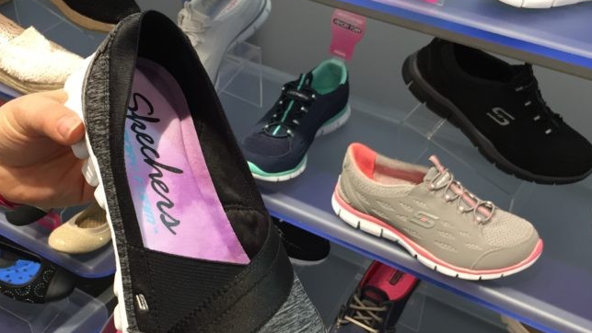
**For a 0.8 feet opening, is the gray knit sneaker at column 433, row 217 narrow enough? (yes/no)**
Yes.

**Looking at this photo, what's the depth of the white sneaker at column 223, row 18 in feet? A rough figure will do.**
Roughly 5 feet from the viewpoint.

